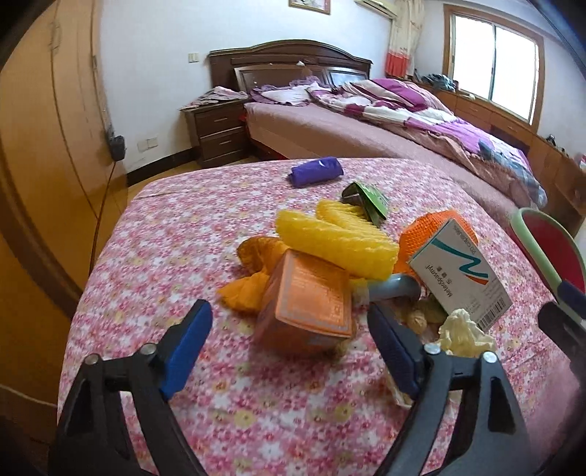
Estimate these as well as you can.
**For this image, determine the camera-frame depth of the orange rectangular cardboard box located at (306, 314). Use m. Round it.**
0.11

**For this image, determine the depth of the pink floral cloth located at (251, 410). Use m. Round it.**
0.11

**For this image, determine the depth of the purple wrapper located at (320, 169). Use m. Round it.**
0.29

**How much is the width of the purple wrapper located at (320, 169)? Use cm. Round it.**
3

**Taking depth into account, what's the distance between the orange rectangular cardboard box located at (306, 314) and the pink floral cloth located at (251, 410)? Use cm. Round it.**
8

